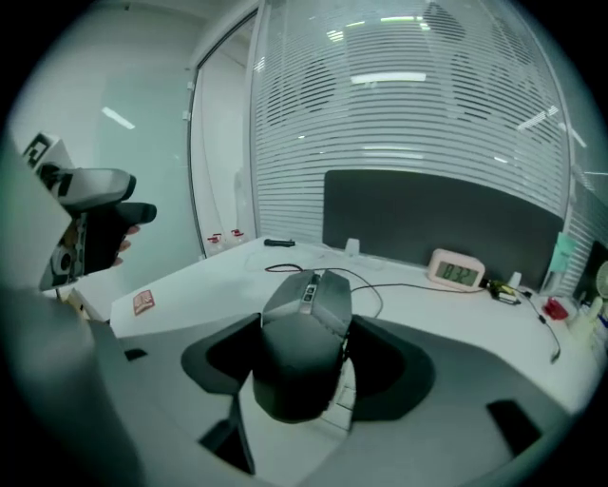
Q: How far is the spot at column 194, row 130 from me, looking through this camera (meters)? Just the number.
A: 0.947
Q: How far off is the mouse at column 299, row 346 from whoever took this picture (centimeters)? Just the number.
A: 7.7
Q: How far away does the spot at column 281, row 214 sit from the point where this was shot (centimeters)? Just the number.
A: 58.7
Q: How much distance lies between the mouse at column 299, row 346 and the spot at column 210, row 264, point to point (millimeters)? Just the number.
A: 422
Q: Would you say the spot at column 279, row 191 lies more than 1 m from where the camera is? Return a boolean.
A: False
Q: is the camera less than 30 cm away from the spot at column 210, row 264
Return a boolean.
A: False
